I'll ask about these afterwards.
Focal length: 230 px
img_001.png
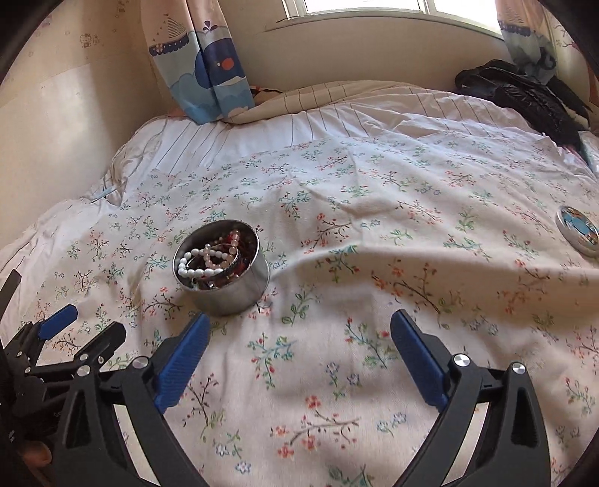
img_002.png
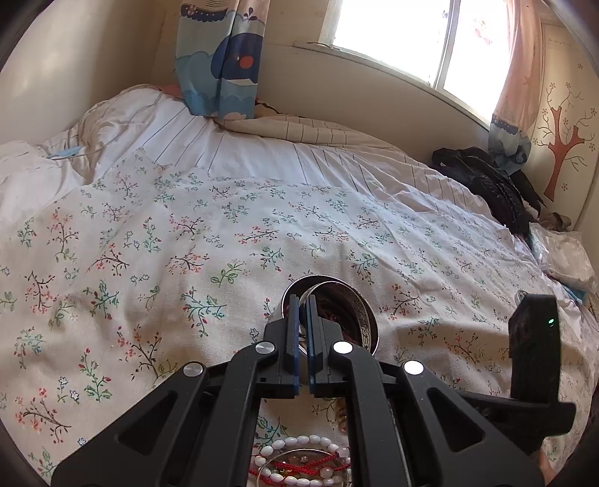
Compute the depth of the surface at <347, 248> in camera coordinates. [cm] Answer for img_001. 20.8 cm
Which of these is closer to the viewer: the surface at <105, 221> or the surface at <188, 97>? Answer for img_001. The surface at <105, 221>
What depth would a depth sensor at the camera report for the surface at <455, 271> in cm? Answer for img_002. 33.5 cm
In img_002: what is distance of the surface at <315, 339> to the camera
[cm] 8.7 cm
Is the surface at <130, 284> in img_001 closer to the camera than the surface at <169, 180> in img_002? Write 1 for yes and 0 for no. 1
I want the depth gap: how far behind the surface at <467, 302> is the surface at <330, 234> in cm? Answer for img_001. 8.5 cm
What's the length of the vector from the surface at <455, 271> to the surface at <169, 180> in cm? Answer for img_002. 57.8 cm
